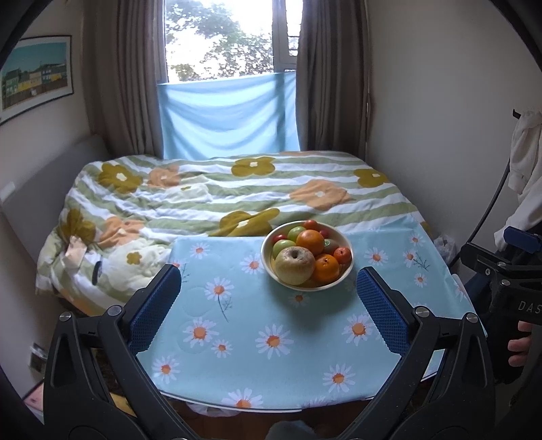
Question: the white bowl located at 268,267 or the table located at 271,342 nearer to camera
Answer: the table

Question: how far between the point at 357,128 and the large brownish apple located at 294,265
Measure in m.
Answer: about 1.469 m

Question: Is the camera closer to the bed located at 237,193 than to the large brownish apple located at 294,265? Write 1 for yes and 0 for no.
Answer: 0

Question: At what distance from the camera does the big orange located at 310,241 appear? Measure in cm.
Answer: about 39.3 cm

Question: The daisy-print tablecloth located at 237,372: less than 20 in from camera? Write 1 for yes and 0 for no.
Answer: 1

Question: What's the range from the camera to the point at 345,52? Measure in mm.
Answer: about 1126 mm

